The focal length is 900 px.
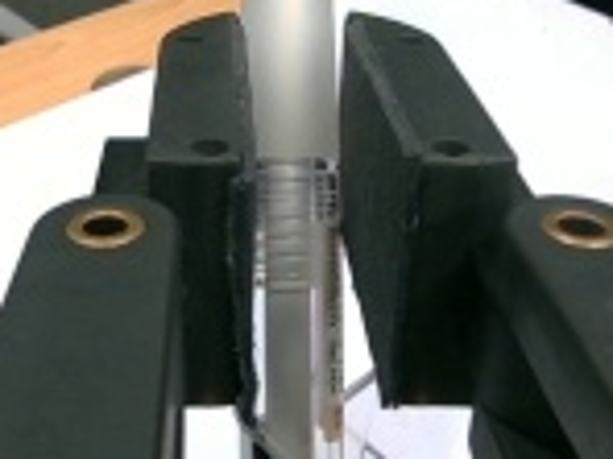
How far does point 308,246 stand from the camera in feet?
0.315

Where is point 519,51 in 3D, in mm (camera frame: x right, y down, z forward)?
(116, -98, 497)

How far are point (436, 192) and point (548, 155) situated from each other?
1.170 feet

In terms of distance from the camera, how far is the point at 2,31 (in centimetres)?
168.7

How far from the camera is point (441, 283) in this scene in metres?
0.084

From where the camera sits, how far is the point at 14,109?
0.436 meters

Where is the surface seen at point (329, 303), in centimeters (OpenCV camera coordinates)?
(0.2, 0.8, 9.6)

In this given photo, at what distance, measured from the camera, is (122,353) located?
6.2cm

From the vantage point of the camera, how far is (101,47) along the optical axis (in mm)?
496

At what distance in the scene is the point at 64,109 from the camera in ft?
1.348

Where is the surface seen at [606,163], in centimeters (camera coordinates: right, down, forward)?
(13.5, -3.1, 42.0)

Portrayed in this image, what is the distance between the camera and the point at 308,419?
94mm

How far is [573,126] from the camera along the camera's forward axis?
0.442 meters
